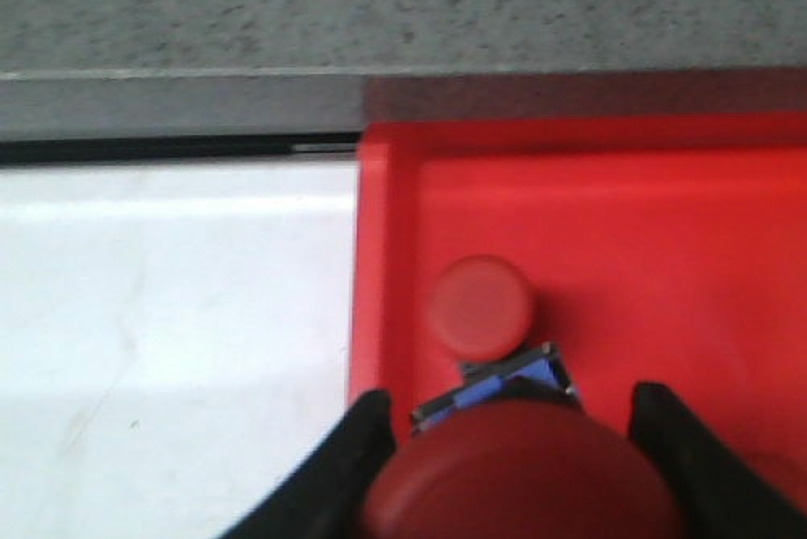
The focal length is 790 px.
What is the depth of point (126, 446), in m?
0.332
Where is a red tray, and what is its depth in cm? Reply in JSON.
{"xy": [804, 283], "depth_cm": 35.5}
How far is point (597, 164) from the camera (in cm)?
37.2
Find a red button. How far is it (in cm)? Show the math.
Pixel: (523, 517)
Edge pixels: (360, 518), (680, 518)
Span in the image = 680 - 360 = 320 px
Actual span ≈ 3.3 cm
Depth = focal length × actual span / span in the image = 790 × 3.3 / 320 = 8.1 cm
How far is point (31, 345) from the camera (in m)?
0.348
